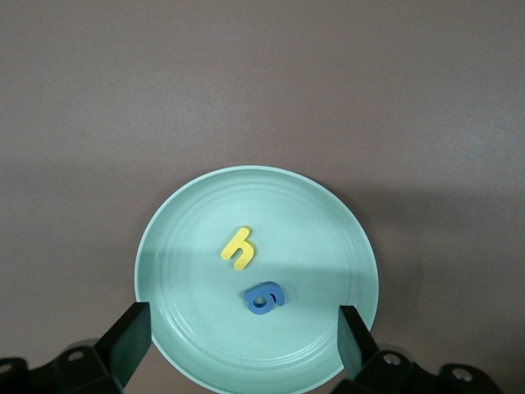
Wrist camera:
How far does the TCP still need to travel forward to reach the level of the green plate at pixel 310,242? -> 10.9 centimetres
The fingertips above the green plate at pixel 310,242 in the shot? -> Nope
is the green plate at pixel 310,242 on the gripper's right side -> Yep
